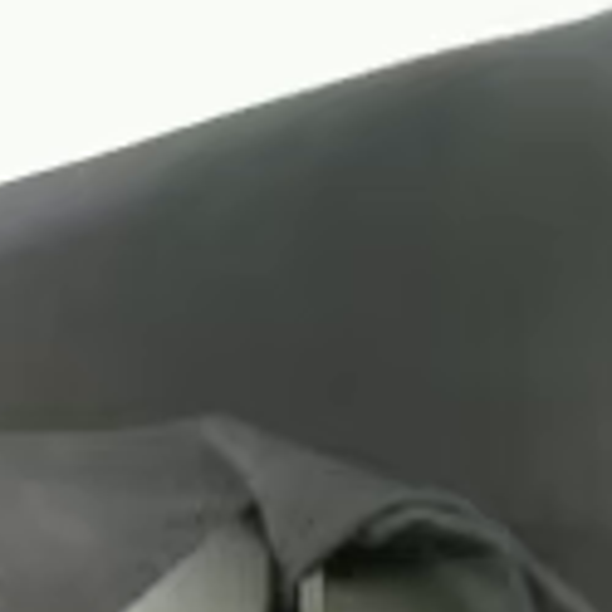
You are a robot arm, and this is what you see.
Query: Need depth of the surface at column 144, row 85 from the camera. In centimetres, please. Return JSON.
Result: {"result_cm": 26.2}
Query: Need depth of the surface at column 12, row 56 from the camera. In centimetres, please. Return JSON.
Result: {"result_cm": 28.6}
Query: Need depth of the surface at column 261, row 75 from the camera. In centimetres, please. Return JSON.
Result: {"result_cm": 24.1}
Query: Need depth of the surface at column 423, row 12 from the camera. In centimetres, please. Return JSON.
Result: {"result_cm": 21.4}
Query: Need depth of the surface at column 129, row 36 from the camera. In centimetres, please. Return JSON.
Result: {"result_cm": 26.0}
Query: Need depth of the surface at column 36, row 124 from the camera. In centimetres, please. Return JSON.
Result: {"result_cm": 28.8}
